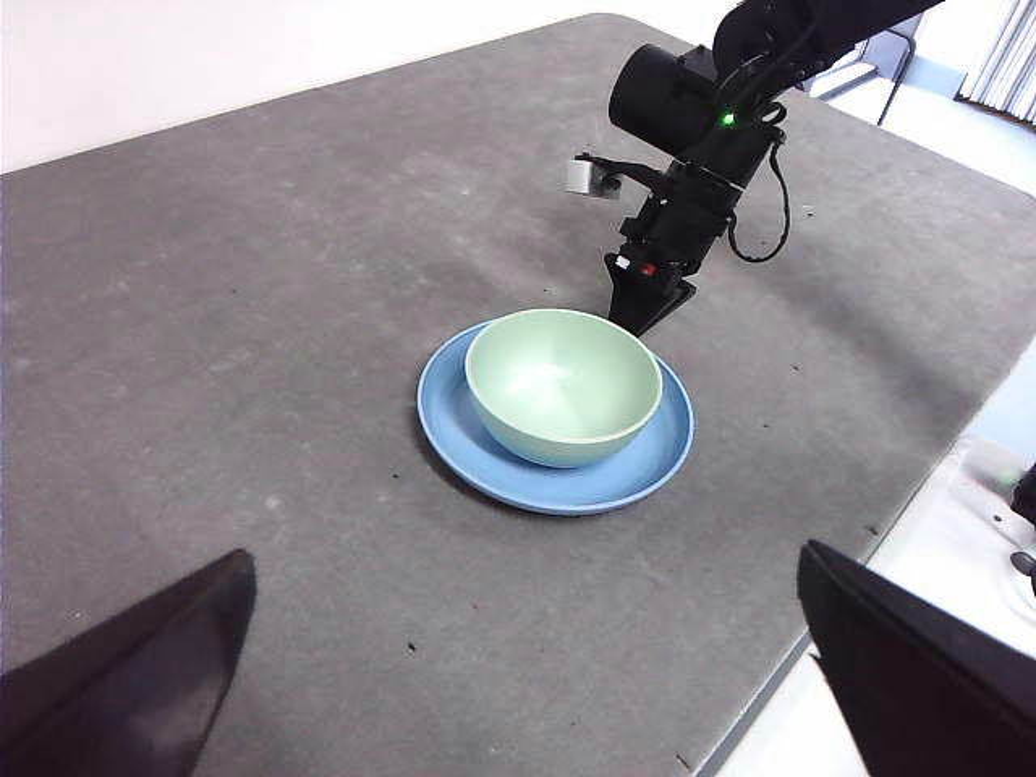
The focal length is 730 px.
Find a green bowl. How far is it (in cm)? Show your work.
Location: (567, 387)
Endpoints: (470, 388), (661, 388)
Size in the image = 661 − 470 = 191 px
Real size ≈ 13.4 cm
Depth = focal length × real size / size in the image = 730 × 13.4 / 191 = 51.2 cm
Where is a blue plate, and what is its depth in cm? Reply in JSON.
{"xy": [602, 486], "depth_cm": 50.4}
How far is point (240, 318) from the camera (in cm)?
59.8
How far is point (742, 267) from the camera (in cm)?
72.1
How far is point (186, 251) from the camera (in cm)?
65.1
